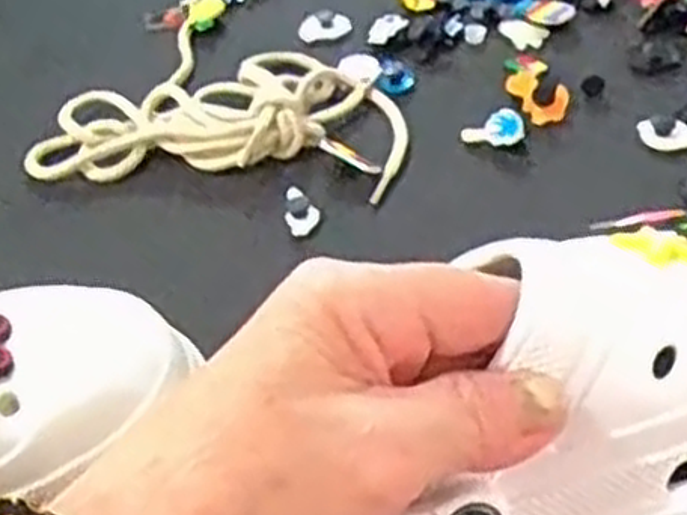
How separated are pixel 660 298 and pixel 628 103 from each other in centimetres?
29.7

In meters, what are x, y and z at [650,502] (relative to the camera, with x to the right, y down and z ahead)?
(0.077, 0.062, 0.282)

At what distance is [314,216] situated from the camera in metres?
0.51

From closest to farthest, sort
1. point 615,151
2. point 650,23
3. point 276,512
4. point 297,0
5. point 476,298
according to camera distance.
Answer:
point 276,512, point 476,298, point 615,151, point 650,23, point 297,0

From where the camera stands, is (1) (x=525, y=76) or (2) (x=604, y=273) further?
(1) (x=525, y=76)

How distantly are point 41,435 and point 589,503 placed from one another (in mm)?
165

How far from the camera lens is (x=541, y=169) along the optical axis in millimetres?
527

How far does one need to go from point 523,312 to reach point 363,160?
0.911ft

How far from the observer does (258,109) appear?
0.54m

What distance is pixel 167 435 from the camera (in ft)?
0.77

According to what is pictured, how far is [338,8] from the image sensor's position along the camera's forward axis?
636mm

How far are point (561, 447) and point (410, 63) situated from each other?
354 millimetres

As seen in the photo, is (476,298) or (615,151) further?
(615,151)

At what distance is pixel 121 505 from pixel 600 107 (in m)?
0.38

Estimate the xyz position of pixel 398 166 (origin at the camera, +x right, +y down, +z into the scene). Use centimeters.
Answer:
(2.7, -4.4, 53.3)

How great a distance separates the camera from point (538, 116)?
1.791ft

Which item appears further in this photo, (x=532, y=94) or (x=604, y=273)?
(x=532, y=94)

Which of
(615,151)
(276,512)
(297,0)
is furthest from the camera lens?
(297,0)

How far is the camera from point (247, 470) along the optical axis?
226 millimetres

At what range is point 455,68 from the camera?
590 millimetres

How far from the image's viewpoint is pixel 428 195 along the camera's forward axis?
517mm

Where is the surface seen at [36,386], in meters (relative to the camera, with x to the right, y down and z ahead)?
(-0.096, 0.040, 0.346)
